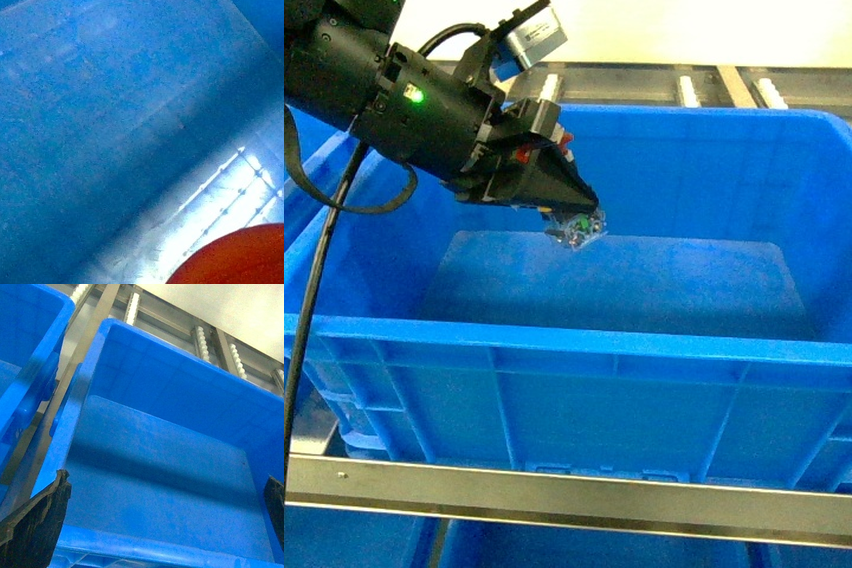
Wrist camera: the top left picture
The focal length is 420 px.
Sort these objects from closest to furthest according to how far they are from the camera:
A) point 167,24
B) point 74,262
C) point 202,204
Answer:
point 74,262, point 202,204, point 167,24

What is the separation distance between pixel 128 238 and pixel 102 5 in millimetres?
162

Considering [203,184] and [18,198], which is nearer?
[18,198]

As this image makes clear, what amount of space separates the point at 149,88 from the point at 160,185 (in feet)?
0.227

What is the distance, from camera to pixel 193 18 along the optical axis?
33.0cm

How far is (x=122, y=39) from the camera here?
0.998ft

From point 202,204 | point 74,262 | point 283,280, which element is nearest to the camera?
point 283,280

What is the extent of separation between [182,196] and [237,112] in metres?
0.083

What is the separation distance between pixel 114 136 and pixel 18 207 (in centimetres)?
7.4

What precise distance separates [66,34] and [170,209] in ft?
0.435

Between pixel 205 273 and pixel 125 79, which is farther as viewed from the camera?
pixel 125 79

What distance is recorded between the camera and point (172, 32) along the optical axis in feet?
1.050

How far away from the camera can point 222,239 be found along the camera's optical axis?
0.218 feet

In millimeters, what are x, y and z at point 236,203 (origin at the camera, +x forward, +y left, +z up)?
(287, -67, -44)

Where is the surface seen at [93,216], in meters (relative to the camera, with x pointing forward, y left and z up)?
(0.257, 0.029, -0.046)

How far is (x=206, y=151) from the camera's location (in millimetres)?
296

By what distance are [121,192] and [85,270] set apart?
5.3 centimetres

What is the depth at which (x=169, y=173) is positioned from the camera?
28.1 centimetres

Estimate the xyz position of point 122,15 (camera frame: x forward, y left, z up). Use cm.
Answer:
(31.0, 1.2, 8.8)

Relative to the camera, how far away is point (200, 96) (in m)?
0.310

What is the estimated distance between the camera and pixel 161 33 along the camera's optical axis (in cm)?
31.6

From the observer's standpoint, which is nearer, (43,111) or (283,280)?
(283,280)

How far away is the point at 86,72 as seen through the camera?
287 millimetres
